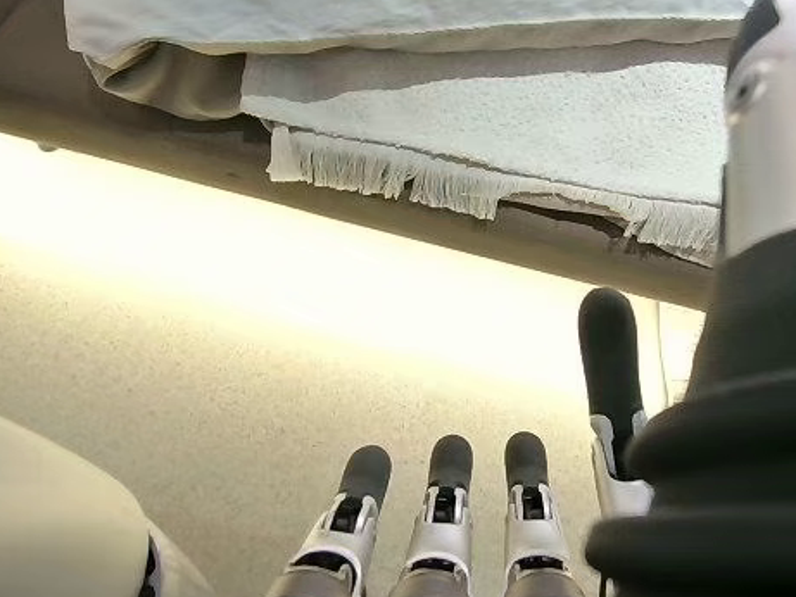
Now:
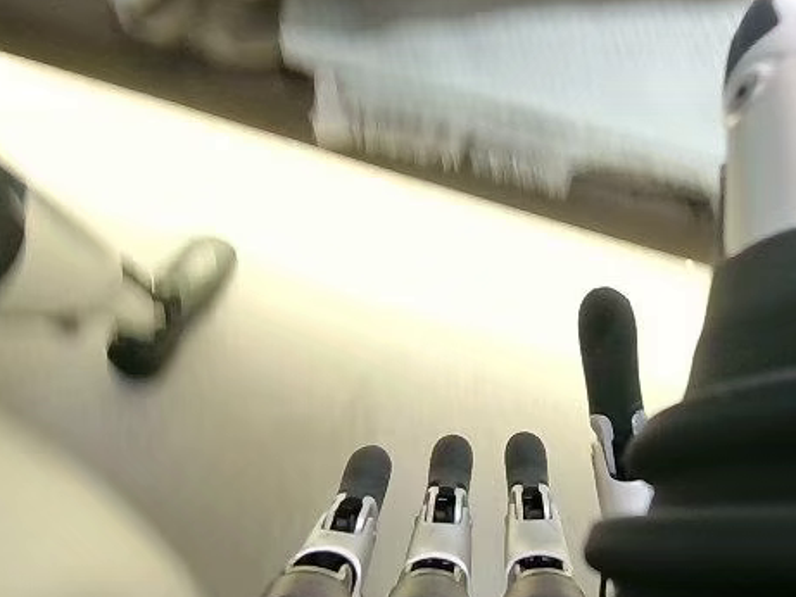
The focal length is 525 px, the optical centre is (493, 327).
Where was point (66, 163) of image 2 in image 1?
[41, 225]
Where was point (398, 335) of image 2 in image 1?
[355, 370]
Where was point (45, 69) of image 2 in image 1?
[28, 138]
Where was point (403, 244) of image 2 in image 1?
[358, 286]
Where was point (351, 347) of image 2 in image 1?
[309, 383]
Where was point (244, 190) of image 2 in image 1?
[209, 244]
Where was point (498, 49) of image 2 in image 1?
[428, 104]
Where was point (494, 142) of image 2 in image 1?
[431, 181]
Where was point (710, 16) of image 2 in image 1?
[603, 74]
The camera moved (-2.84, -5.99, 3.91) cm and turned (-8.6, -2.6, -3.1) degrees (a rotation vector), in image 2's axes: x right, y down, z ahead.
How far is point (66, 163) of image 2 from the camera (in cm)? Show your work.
Same point in image 1: (41, 225)
Lens distortion: small
Corrected for the turn = (41, 225) rotated by (8.6, 2.6, 3.1) degrees = (71, 121)
Parallax in y = 121 − 163 = -42 px
Pixels from centre = 121 − 327 = -206 px
Depth = (focal length × move down − pixels from centre × move ahead) / parallax = (525 × (-5.99) − (-206) × 3.91) / (-42) = (-3144.75 − (-805.46)) / (-42) = -2339.29 / (-42) = 55.7 cm
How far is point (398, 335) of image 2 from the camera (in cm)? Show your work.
Same point in image 1: (355, 370)
Lens distortion: small
Corrected for the turn = (355, 370) rotated by (8.6, 2.6, 3.1) degrees = (380, 284)
Parallax in y = 284 − 335 = -51 px
Pixels from centre = 284 − 327 = -43 px
Depth = (focal length × move down − pixels from centre × move ahead) / parallax = (525 × (-5.99) − (-43) × 3.91) / (-51) = (-3144.75 − (-168.13)) / (-51) = -2976.62 / (-51) = 58.4 cm
